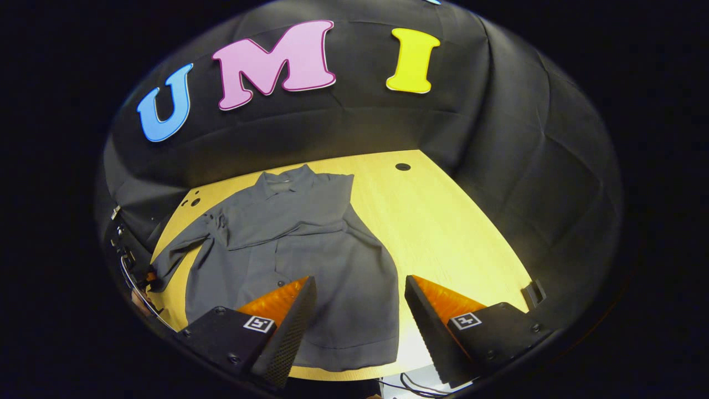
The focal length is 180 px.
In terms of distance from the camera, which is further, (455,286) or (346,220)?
(346,220)

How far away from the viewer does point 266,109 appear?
423 mm

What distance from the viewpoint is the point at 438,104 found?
507 mm

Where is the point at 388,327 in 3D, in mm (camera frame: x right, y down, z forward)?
(54, 237, 230)

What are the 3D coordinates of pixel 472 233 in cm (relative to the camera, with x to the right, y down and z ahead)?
(29.4, 8.5, 37.6)

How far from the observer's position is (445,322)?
66 mm

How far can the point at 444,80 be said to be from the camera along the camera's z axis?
410 mm

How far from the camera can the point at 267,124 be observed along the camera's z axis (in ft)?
1.559

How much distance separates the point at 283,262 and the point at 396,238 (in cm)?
25.9

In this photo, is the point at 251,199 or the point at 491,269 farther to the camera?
the point at 251,199

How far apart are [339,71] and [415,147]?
47.4cm

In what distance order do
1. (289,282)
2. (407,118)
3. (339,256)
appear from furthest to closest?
(407,118) → (339,256) → (289,282)

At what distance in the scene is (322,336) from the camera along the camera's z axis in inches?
8.68

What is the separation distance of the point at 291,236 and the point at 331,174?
27.2 cm

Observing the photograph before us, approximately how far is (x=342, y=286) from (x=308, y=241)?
0.143m

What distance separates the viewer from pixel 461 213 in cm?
43.2

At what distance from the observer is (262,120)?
454 mm

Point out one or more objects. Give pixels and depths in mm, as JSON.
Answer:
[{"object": "yellow wooden table", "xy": [442, 221], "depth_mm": 418}, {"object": "grey button-up shirt", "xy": [311, 249], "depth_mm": 368}]
